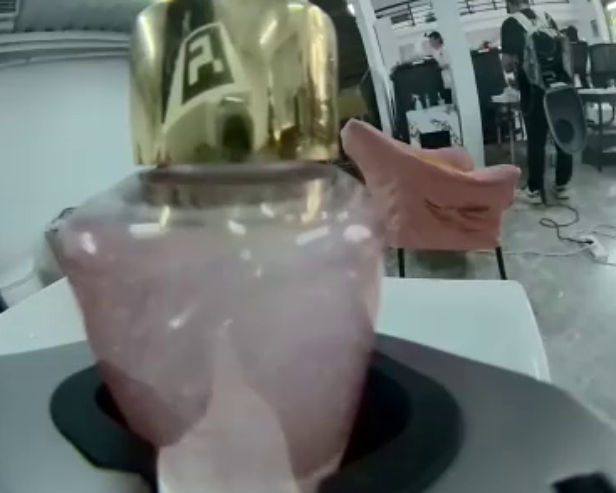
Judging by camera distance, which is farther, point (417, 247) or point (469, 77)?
point (469, 77)

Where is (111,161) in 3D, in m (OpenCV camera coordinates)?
(-2.379, -0.972, 2.397)

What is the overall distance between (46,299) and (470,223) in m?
1.77

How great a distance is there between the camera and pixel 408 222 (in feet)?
3.55

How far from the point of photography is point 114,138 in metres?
2.38

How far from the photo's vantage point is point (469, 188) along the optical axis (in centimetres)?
93.0

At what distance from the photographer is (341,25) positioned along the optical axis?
2877 mm

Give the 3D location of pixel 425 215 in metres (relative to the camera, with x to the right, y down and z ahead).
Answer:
(0.495, -0.118, 1.043)

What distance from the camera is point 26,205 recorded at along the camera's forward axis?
62.69 inches

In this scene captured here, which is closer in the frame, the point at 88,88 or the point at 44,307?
the point at 44,307

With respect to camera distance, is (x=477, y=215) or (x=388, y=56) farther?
(x=388, y=56)

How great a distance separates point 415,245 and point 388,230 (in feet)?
0.45

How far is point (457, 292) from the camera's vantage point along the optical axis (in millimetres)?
468

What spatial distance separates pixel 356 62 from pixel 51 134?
4.29 meters

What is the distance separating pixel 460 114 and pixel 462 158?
4.694 feet

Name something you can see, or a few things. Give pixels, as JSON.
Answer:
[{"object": "pink perfume bottle", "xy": [227, 311]}]

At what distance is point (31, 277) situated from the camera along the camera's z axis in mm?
1368

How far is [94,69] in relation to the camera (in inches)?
76.61
